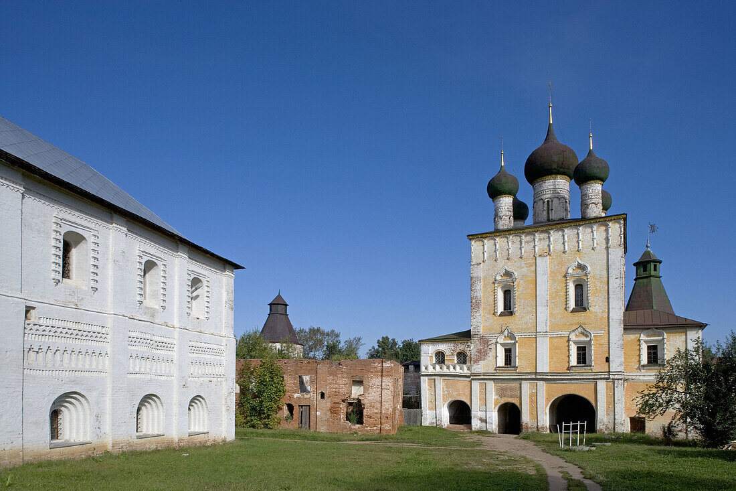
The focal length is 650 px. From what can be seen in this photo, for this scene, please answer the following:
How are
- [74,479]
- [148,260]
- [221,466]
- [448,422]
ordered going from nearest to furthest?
[74,479] → [221,466] → [148,260] → [448,422]

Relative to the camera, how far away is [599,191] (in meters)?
32.5

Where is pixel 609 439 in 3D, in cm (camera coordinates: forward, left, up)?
(2580, -956, -767)

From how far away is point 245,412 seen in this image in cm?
2694

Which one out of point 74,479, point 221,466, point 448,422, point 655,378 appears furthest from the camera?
point 448,422

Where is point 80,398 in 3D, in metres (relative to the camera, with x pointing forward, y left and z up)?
(14.07, 6.21, -3.31)

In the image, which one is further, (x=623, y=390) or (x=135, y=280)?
(x=623, y=390)

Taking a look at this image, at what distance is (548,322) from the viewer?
99.5 ft

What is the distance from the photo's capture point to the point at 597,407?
28.7 metres

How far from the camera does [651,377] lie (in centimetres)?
2809

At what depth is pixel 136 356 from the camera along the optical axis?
632 inches

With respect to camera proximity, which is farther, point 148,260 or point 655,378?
point 655,378

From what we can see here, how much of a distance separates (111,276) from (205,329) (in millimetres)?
5115

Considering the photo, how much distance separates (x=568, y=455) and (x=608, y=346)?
35.7 ft

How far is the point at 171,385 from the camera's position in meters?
17.7

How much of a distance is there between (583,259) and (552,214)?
373cm

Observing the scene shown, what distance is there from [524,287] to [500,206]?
16.6 feet

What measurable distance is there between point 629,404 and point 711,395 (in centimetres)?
751

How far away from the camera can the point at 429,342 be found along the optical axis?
32.9 m

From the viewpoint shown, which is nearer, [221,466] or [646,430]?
[221,466]

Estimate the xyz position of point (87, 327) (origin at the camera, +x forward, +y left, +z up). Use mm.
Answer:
(14336, 6183, -1813)

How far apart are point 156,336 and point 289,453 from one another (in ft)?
15.4

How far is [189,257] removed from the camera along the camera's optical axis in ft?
63.7
